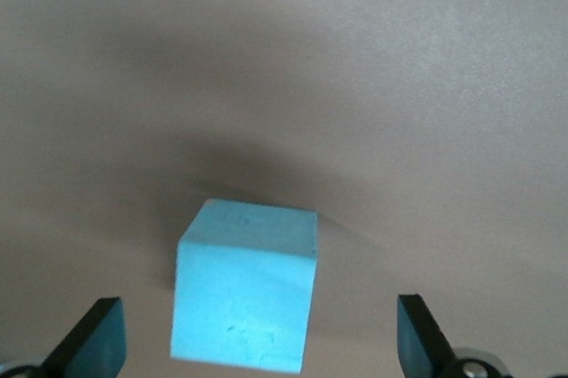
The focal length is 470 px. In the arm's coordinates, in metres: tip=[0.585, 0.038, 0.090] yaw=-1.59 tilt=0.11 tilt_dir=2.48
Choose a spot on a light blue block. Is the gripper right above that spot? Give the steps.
Light blue block: at (245, 256)
Spot straight below the gripper: (272, 248)
Offset right in the image ~ -0.011 m
Offset up in the image ~ -0.001 m
Image right, in the arm's axes = (cos(yaw), sin(yaw)) = (cos(-1.59), sin(-1.59)) = (-0.019, -1.000)
Image up, in the arm's axes = (-sin(yaw), cos(yaw)) = (1.000, -0.019)
Move = offset right * image right + offset up * image up = -0.011 * (-0.019, -1.000) + (-0.001) * (1.000, -0.019) = (-0.001, 0.011) m
Goal = tip + move = (0.585, 0.038) + (-0.001, 0.011) = (0.584, 0.049) m
Distance to move = sqrt((-0.001)**2 + 0.011**2) = 0.011 m
Lined up (within 0.02 m)? 0.011 < 0.02, so yes
